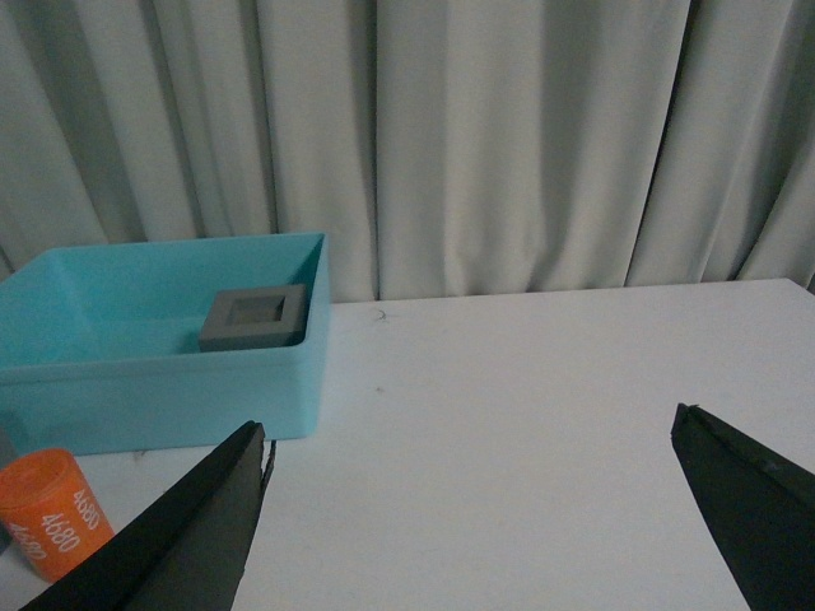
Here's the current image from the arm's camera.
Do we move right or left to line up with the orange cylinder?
Left
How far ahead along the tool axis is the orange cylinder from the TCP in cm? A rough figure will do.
13 cm
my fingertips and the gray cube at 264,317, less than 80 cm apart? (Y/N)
Y
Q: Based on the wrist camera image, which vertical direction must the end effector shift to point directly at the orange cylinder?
Down
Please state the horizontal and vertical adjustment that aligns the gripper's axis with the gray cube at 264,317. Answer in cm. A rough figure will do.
14 cm to the left, 17 cm down
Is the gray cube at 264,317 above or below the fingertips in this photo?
Above
